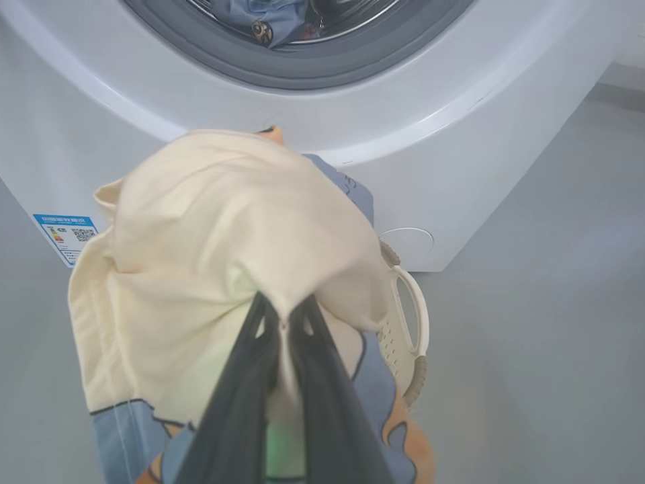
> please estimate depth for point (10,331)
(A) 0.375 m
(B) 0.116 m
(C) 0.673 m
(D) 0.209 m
A
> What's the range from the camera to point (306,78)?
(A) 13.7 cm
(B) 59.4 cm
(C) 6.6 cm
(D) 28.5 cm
D
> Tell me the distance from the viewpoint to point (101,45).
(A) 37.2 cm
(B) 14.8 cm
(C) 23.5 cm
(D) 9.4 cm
C
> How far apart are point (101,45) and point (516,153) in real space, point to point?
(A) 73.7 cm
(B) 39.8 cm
B
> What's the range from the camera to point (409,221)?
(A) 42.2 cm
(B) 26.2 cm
A
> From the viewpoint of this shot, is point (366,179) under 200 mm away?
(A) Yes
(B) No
B
